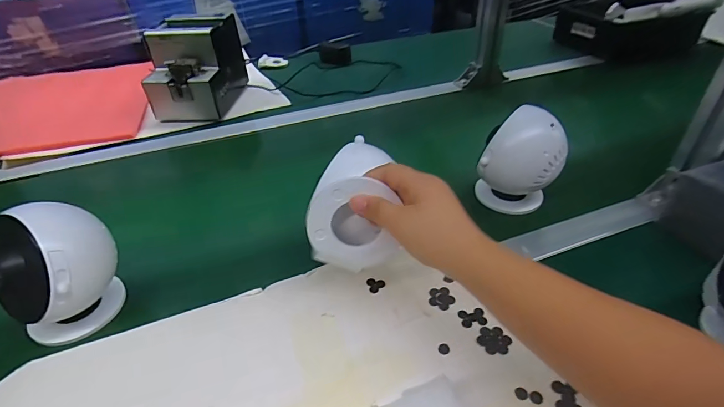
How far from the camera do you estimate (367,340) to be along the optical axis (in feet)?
1.217

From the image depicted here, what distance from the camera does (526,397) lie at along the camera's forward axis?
325 millimetres

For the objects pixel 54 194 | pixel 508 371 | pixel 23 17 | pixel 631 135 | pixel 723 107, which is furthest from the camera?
pixel 631 135

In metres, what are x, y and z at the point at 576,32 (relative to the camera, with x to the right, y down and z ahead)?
(0.535, -0.424, 1.004)

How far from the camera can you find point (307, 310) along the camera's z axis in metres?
0.398

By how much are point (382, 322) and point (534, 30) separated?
4.096ft

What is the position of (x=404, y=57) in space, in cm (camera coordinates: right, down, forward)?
(11.0, -37.3, 103.3)

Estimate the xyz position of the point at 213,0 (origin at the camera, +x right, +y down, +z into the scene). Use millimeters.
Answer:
(-375, -510, 1015)

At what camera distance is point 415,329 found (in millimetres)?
377

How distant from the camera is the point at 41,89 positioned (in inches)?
34.57

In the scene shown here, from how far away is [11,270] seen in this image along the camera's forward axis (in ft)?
1.126

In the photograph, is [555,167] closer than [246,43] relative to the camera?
Yes

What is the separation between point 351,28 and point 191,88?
63.1 cm

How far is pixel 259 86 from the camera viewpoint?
0.872 metres

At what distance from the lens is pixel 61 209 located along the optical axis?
36.2 cm

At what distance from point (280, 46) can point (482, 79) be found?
0.580 metres

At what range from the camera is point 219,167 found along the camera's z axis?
3.836 ft

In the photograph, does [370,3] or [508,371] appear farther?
[370,3]

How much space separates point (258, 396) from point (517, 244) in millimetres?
406

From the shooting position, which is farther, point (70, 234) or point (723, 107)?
point (723, 107)

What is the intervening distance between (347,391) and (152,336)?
0.192 m

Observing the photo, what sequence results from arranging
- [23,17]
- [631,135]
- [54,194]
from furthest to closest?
[631,135] → [54,194] → [23,17]

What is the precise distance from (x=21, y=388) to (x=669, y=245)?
66.0 centimetres
